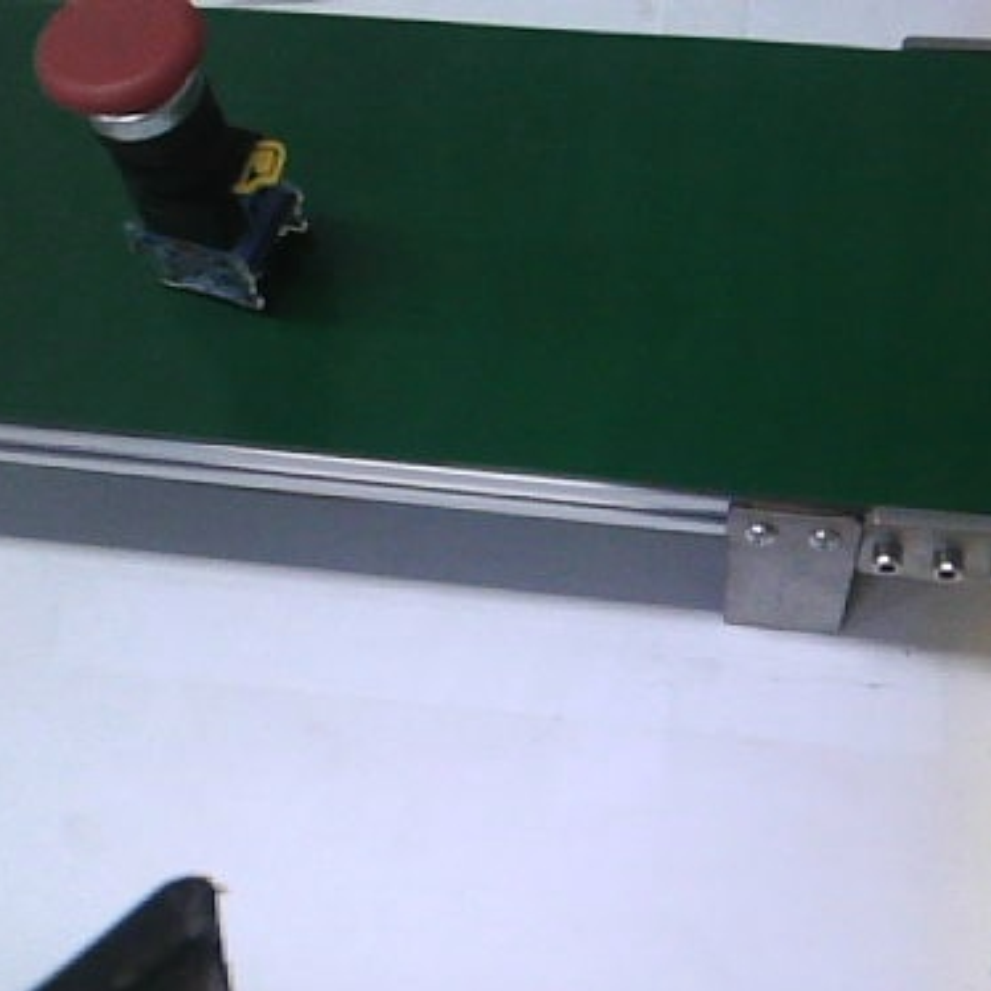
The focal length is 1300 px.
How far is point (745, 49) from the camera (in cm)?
37.6
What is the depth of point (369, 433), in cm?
33.2
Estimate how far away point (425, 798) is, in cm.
36.5
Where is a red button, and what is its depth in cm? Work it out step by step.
Location: (112, 54)
Opposite edges: (35, 56), (200, 56)
Size in pixels = 200 - 35 = 165 px
Real size ≈ 3.7 cm
Depth = focal length * real size / size in pixels = 1300 * 3.7 / 165 = 29.2 cm
